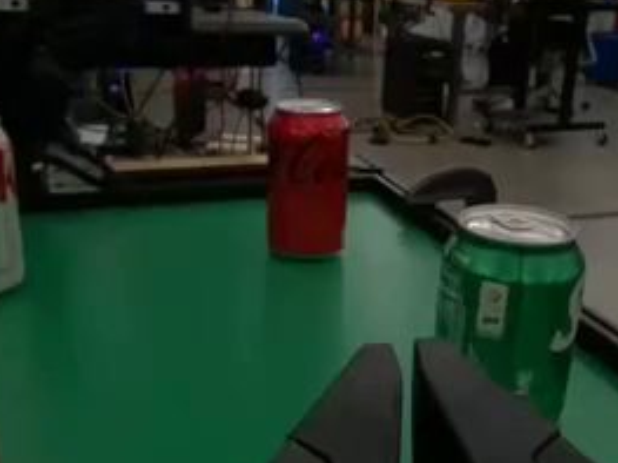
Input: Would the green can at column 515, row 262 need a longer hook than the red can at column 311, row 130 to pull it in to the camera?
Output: no
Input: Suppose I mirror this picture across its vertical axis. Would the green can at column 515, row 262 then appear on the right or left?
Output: left
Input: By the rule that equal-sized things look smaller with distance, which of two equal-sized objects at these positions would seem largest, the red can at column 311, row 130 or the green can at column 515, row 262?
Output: the green can
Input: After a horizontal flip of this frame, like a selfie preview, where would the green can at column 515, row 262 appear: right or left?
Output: left
